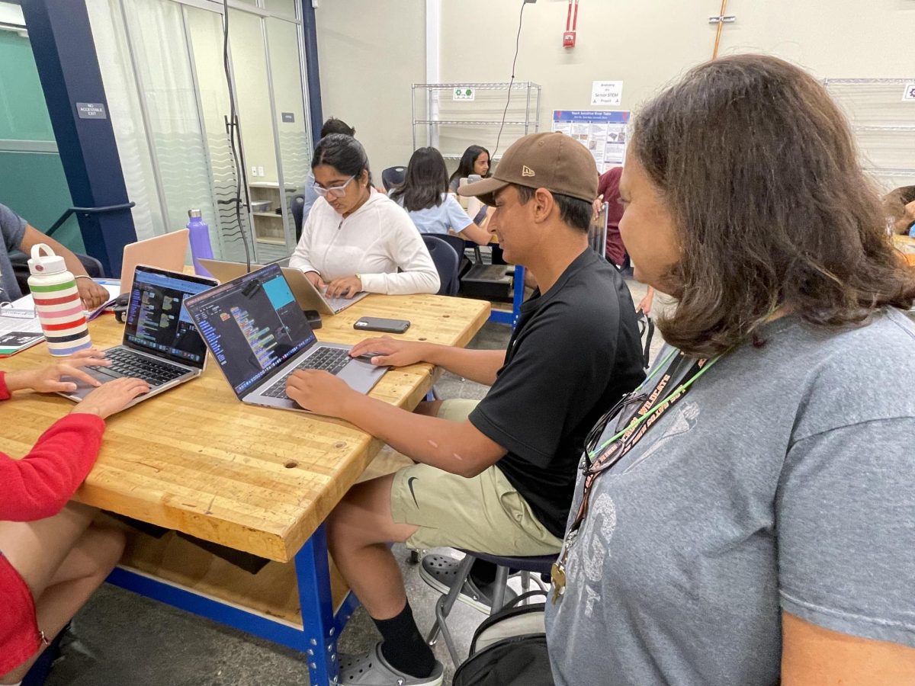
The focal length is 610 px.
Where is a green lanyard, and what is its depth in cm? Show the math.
Pixel: (657, 406)
Edge pixels: (589, 458), (719, 355)
Span in pixels = sqrt((719 - 589)^2 + (458 - 355)^2) = 166 px
Physical span ≈ 20.9 cm
Distance from the camera = focal length * physical span / span in pixels = 610 * 20.9 / 166 = 76.8 cm
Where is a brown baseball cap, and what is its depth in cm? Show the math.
Pixel: (541, 168)
Edge pixels: (457, 188), (595, 163)
Span in pixels = sqrt((595 - 457)^2 + (188 - 163)^2) = 140 px
Physical span ≈ 25.6 cm
Distance from the camera = focal length * physical span / span in pixels = 610 * 25.6 / 140 = 111.5 cm
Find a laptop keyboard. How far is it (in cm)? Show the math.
Pixel: (312, 363)
Edge pixels: (261, 394), (348, 351)
Span in pixels = sqrt((348 - 261)^2 + (394 - 351)^2) = 97 px
Physical span ≈ 19.9 cm
Distance from the camera = focal length * physical span / span in pixels = 610 * 19.9 / 97 = 125.1 cm
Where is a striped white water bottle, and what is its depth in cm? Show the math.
Pixel: (56, 302)
Edge pixels: (38, 243), (73, 352)
Span in pixels = sqrt((73 - 38)^2 + (352 - 243)^2) = 114 px
Physical span ≈ 22.6 cm
Distance from the camera = focal length * physical span / span in pixels = 610 * 22.6 / 114 = 120.9 cm
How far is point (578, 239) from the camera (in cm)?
112.7
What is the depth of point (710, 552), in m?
0.631
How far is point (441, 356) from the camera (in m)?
1.316
